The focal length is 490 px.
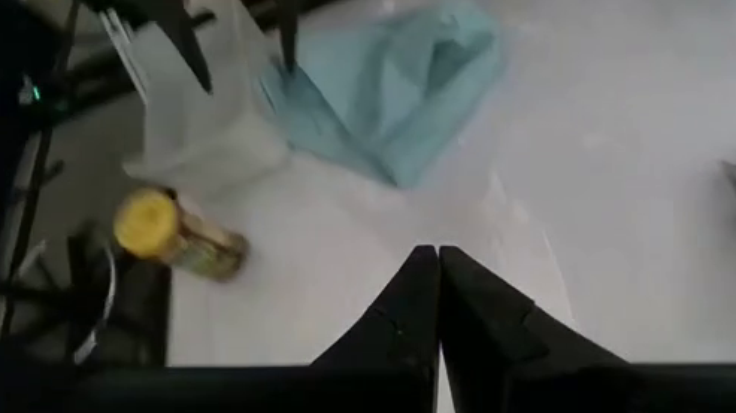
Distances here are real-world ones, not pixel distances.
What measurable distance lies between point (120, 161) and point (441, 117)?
179.0cm

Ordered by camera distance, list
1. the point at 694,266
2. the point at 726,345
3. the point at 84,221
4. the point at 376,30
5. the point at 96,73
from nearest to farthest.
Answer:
the point at 726,345
the point at 694,266
the point at 376,30
the point at 96,73
the point at 84,221

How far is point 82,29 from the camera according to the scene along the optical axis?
2455 millimetres

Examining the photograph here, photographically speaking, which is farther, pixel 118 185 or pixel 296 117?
pixel 118 185

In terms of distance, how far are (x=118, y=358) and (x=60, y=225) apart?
701 mm

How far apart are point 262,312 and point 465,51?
29.4 cm

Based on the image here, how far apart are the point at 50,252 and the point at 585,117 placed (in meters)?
1.870

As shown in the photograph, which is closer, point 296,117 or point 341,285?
point 341,285

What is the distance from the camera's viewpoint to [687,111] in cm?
35.3

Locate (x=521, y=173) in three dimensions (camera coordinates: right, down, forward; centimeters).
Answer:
(12.7, -2.7, 38.9)

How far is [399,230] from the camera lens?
0.416 m

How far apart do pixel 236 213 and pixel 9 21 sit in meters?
2.386

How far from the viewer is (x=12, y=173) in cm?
208.4

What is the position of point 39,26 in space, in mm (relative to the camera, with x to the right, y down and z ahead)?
(-1549, -856, 2312)

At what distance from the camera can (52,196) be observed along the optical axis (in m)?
1.982

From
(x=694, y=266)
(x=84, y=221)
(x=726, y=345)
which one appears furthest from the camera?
(x=84, y=221)

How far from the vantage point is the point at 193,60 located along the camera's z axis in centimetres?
31.5

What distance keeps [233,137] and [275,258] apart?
11.7 cm

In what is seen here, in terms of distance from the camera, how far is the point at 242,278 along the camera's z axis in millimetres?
464

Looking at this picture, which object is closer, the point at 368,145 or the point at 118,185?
the point at 368,145

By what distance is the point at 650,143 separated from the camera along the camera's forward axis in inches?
14.02

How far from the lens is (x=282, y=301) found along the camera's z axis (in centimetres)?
43.6

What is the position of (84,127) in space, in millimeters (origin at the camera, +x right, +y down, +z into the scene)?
(-1200, -338, 2092)
